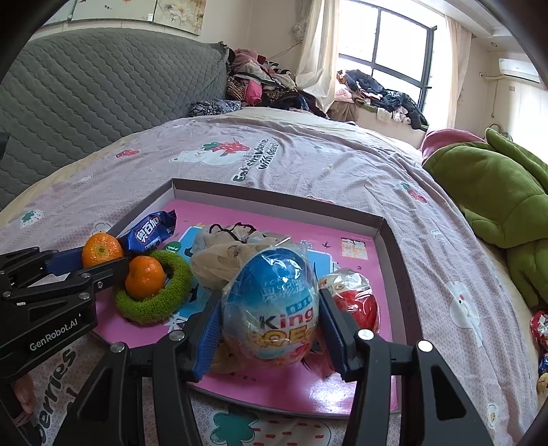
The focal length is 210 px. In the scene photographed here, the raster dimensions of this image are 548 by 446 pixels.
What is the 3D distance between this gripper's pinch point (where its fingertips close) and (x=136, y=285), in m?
0.107

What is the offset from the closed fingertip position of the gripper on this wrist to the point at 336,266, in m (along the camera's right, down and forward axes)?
(0.065, -0.010, 0.079)

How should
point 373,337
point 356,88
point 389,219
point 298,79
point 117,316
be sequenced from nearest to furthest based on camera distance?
point 373,337
point 117,316
point 389,219
point 298,79
point 356,88

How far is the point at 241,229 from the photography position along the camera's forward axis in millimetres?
159

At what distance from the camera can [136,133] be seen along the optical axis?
1.926ft

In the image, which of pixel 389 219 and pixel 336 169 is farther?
pixel 336 169

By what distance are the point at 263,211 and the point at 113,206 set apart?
22.8 cm

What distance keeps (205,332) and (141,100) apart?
1.016 m

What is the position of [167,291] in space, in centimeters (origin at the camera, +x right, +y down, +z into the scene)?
(-7.8, 3.9, 14.2)

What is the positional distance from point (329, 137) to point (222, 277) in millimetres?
650

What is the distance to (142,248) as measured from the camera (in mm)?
157

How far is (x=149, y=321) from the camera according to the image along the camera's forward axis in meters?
0.130

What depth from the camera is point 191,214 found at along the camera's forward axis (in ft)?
0.828

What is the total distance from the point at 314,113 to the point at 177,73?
4.602 feet

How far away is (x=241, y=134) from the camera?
1.811ft

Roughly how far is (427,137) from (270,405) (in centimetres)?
85.6

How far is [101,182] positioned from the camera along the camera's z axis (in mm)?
298

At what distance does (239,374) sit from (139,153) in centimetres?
52.1

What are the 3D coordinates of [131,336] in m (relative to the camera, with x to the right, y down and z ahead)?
(-0.110, 0.075, 0.125)

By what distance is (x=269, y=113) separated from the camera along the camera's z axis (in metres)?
1.123

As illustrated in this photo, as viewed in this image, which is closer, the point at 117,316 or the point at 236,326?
the point at 236,326

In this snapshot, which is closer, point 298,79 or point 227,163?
point 227,163

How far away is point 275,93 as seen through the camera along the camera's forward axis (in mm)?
1447

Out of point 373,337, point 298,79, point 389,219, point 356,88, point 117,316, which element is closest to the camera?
point 373,337

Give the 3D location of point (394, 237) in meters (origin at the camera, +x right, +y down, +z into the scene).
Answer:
(0.138, -0.003, 0.210)

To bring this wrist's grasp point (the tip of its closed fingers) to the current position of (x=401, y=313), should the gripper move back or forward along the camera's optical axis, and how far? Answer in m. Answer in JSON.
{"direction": "forward", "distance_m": 0.024}

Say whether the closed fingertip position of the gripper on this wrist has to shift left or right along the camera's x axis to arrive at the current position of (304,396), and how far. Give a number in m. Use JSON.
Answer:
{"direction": "right", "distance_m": 0.020}
